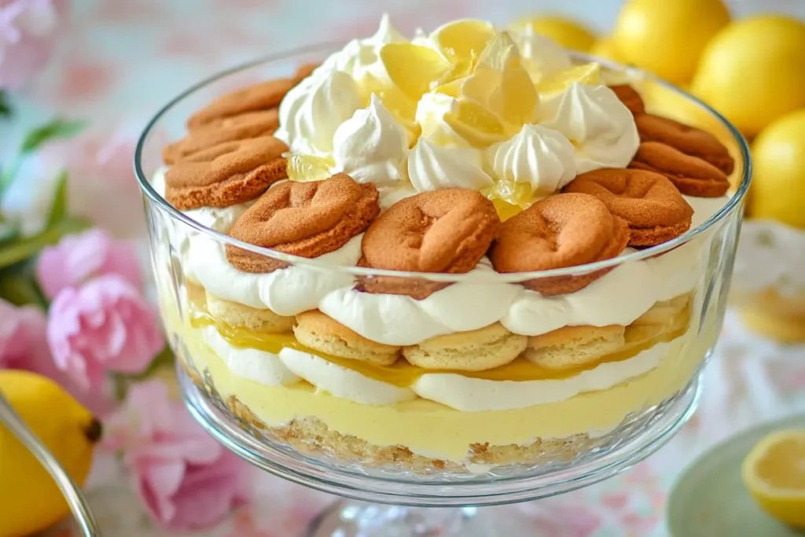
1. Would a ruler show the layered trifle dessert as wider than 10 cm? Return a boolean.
true
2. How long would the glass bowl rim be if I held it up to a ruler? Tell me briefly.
My estimate is 19.6 cm.
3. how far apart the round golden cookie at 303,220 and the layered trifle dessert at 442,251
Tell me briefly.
4.9 cm
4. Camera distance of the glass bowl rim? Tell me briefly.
Approximately 44.2 cm.
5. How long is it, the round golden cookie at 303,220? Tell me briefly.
5.3 cm or so.
